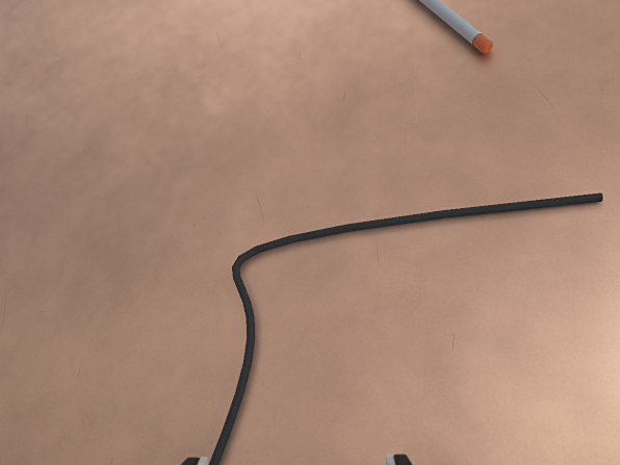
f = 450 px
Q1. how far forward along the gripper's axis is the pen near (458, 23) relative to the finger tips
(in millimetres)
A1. 161mm

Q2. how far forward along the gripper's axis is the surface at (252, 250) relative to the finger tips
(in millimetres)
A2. 108mm

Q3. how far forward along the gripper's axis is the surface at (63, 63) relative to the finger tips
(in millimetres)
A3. 272mm

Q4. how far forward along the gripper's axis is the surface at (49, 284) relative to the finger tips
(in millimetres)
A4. 136mm

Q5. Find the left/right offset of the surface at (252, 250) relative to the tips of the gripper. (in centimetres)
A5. left: 3.0cm

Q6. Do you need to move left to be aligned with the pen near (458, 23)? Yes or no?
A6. no

